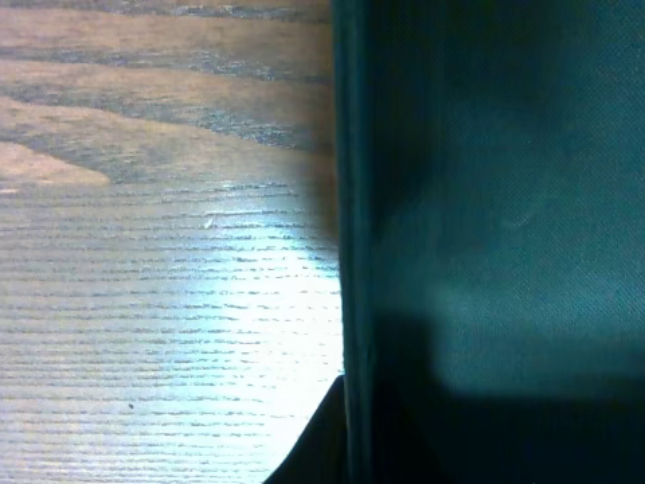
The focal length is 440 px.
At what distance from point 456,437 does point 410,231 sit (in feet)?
0.237

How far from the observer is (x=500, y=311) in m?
0.126

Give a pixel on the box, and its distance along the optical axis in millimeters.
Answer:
(575, 202), 113 millimeters

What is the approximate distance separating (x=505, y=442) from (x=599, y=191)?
0.281ft

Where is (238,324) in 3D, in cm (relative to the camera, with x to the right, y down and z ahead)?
(-2.6, 2.6, 14.1)

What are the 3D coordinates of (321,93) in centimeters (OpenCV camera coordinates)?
(0.0, -3.9, 11.6)

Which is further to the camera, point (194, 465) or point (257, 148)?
point (194, 465)

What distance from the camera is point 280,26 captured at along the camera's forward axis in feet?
0.371

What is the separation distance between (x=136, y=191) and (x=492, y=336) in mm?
114

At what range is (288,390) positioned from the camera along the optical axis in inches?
5.72

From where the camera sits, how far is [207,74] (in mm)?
119

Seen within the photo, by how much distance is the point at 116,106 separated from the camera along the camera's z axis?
12.5cm

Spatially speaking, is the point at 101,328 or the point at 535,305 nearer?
the point at 535,305

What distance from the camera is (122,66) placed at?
0.122 metres

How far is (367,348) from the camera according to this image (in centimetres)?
13.6

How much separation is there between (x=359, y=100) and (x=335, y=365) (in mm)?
81

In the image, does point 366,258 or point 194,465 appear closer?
point 366,258

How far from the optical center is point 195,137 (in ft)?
0.410
